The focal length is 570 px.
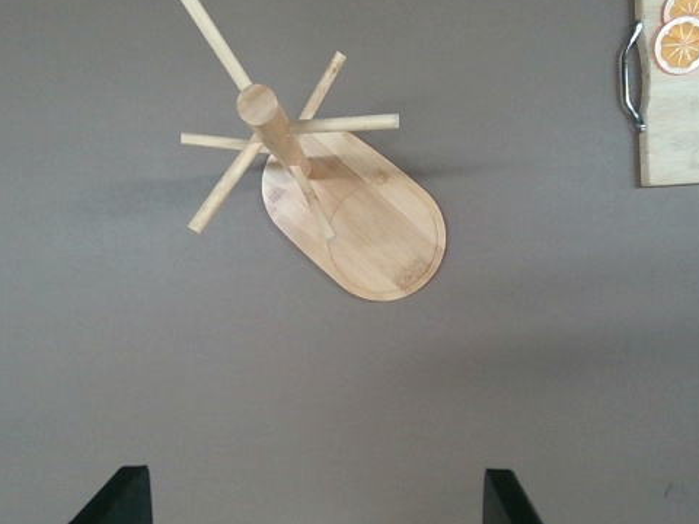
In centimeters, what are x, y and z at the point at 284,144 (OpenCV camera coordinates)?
(-4.7, -8.5, 41.5)

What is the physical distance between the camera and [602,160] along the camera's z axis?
62.5 cm

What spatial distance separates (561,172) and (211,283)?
0.406 meters

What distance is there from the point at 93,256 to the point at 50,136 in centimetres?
14.0

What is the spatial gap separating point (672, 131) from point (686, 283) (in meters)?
0.168

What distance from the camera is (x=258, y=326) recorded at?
2.072ft

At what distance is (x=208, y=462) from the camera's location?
0.638 meters

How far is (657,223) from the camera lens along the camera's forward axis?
0.627 metres

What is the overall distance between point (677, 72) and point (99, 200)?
2.098 ft

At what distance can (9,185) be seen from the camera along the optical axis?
62.7cm

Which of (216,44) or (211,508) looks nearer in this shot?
(216,44)

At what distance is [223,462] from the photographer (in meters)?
0.638

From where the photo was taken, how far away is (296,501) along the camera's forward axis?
0.640m

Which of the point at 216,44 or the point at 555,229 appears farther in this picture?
the point at 555,229

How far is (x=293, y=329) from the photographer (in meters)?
0.632

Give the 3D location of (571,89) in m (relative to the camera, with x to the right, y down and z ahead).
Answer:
(0.243, -0.188, 0.622)

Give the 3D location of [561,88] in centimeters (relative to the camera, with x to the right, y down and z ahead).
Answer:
(23.2, -19.0, 62.2)

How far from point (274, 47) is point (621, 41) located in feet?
1.236

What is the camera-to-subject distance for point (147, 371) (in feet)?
2.079

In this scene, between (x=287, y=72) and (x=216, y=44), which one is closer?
(x=216, y=44)

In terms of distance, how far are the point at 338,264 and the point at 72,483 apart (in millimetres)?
401
